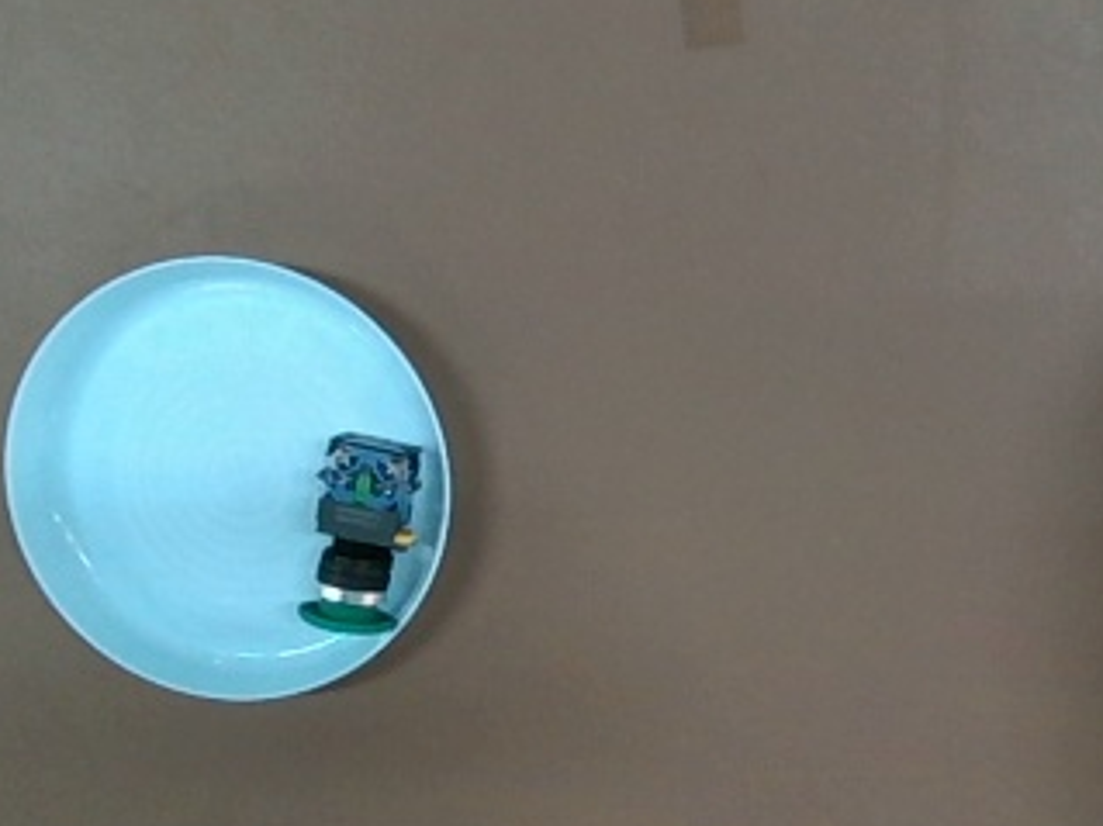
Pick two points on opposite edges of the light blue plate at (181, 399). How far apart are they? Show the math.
Physical size ≈ 18.2 cm
Edge pixels: (76, 629), (380, 326)
Size in pixels = √((380 - 76)² + (629 - 326)²) = 429 px
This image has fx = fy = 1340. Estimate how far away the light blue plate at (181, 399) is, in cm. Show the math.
Depth = focal length · physical size / size in pixels = 1340 · 18.2 / 429 = 56.8 cm
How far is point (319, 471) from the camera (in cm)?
53.3
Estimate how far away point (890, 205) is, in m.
0.538
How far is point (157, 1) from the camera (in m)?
0.532
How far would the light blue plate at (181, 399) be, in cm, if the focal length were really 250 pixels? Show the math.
Depth = focal length · physical size / size in pixels = 250 · 18.2 / 429 = 10.6 cm
